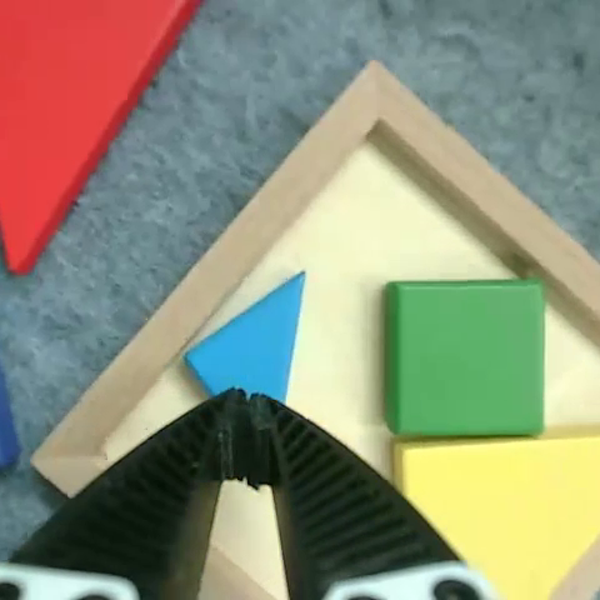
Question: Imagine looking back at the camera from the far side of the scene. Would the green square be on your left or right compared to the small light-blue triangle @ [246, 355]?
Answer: Left.

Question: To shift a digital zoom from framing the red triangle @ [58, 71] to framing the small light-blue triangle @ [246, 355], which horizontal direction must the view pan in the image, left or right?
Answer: Right.

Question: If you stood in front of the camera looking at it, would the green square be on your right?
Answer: No.

